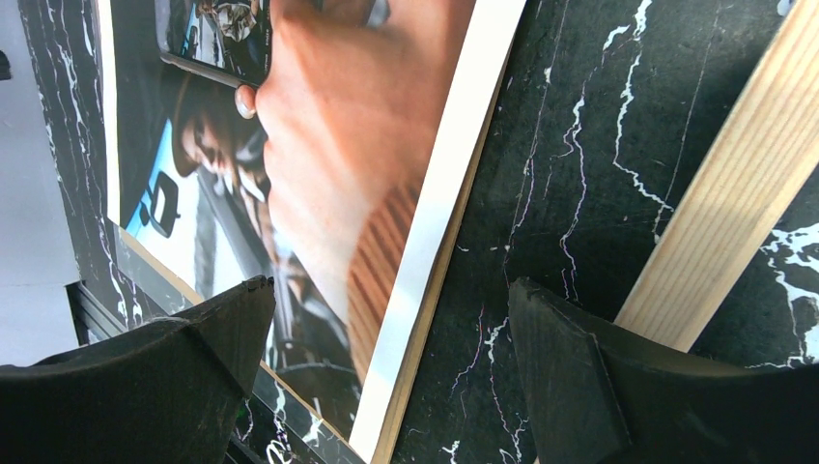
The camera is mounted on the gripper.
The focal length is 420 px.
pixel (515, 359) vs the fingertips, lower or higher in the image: lower
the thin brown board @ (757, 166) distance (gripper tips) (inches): 4.3
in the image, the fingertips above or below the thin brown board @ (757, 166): below
